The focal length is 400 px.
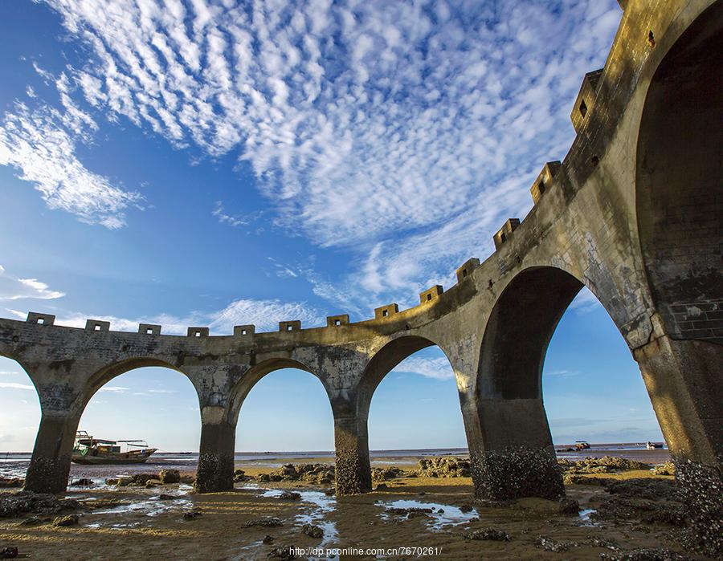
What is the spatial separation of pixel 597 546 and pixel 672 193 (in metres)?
5.01

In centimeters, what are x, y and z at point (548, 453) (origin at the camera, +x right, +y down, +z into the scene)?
(469, 434, 1010)

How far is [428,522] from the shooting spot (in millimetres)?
7742

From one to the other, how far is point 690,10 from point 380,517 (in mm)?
9502

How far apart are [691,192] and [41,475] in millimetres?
18918

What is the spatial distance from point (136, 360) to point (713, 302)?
57.3 feet

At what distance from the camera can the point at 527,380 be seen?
1077cm

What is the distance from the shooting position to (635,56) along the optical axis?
5.01m

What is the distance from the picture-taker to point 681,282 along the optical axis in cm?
542

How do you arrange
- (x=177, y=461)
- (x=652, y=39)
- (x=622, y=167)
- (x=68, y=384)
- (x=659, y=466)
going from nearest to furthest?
1. (x=652, y=39)
2. (x=622, y=167)
3. (x=68, y=384)
4. (x=659, y=466)
5. (x=177, y=461)

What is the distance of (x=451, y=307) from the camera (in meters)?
12.4

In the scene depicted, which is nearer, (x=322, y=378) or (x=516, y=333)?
(x=516, y=333)

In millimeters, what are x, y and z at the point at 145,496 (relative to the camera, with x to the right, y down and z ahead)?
(-7323, 7337, 13656)

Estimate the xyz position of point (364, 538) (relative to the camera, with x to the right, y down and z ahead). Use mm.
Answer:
(48, 4380, 6832)

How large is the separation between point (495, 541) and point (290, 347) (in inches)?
418

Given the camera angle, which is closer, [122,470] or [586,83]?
[586,83]

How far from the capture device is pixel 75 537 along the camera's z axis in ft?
24.5

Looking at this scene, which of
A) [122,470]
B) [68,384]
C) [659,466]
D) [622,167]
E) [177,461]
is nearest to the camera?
[622,167]

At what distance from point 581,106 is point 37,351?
59.7 ft

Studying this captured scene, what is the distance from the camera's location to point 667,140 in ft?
16.8

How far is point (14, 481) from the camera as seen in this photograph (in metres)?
16.5

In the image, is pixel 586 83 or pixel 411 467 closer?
pixel 586 83

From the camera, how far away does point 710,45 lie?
4312 millimetres
